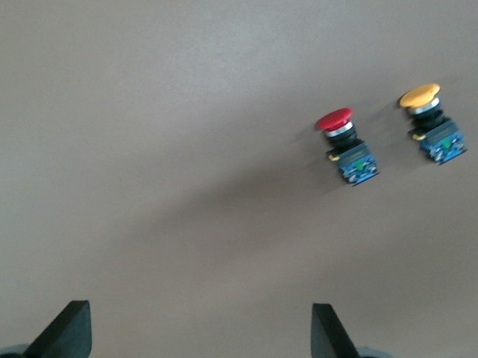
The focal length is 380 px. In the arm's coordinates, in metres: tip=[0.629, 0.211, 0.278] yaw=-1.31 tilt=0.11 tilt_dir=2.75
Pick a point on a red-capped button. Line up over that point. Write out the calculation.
Red-capped button: pixel (337, 119)
Spot straight below the gripper: (233, 178)
Gap right in the image: about 0.110 m
Gap up in the image: about 0.069 m
Image right, in the arm's axes = (cos(yaw), sin(yaw)) = (cos(-1.31), sin(-1.31)) = (0.258, -0.966)
Image up, in the arm's axes = (-sin(yaw), cos(yaw)) = (0.966, 0.258)
Move = gap right * image right + gap up * image up = 0.110 * (0.258, -0.966) + 0.069 * (0.966, 0.258) = (0.095, -0.088) m
New position = tip + move = (0.629, 0.211) + (0.095, -0.088) = (0.724, 0.123) m
Length of the move = sqrt(0.095^2 + (-0.088)^2) = 0.129 m
Lined up already (within 0.02 m)? 0.129 >= 0.02, so no
